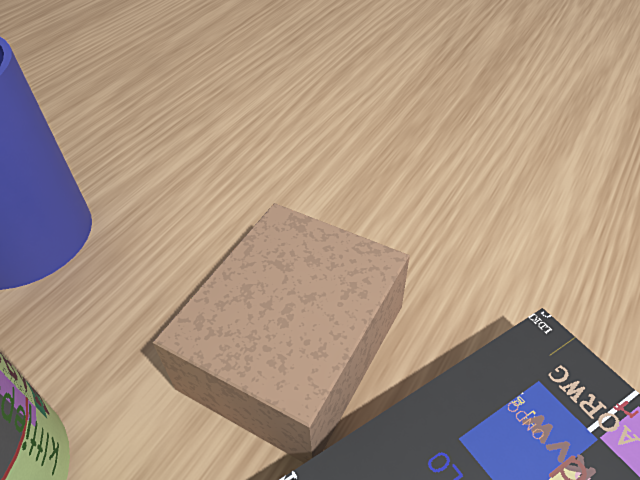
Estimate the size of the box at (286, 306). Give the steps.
Actual span ≈ 8.9 cm
Edge pixels: (226, 417), (332, 225)
Apparent span = √((332 - 226)² + (417 - 225)²) = 219 px
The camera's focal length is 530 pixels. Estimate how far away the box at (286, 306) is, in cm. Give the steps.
Depth = focal length × actual span / apparent span = 530 × 8.9 / 219 = 21.5 cm
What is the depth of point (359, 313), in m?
0.201
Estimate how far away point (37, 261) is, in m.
0.258
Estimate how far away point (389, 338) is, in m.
0.238
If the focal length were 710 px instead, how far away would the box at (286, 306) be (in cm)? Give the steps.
Depth = focal length × actual span / apparent span = 710 × 8.9 / 219 = 28.9 cm
